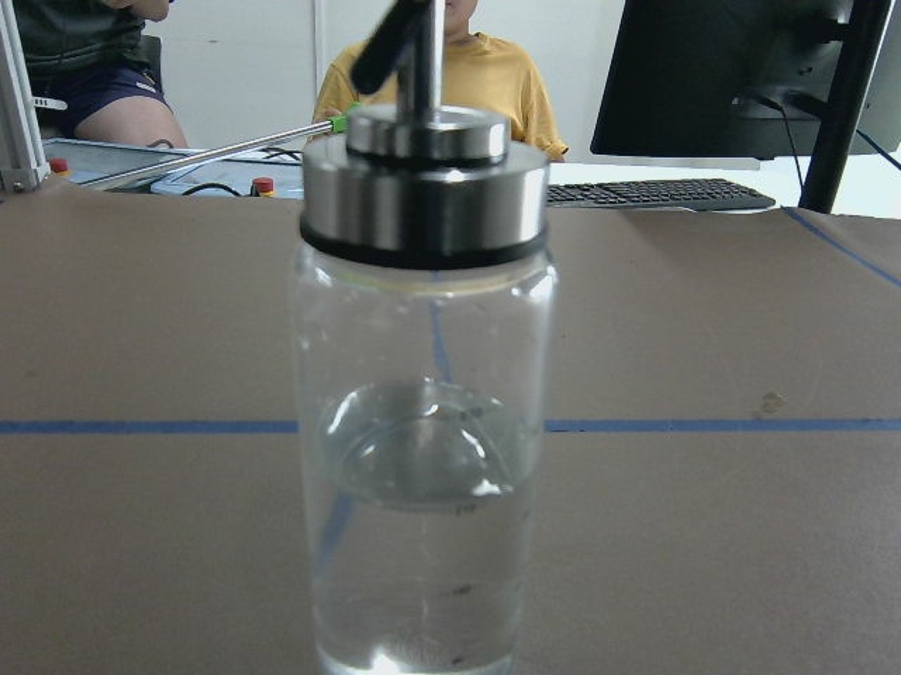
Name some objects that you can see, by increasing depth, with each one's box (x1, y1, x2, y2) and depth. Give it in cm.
- clear glass bottle: [291, 3, 556, 675]; 12.7 cm
- black monitor: [591, 0, 893, 212]; 79.2 cm
- black keyboard: [546, 179, 776, 211]; 112.2 cm

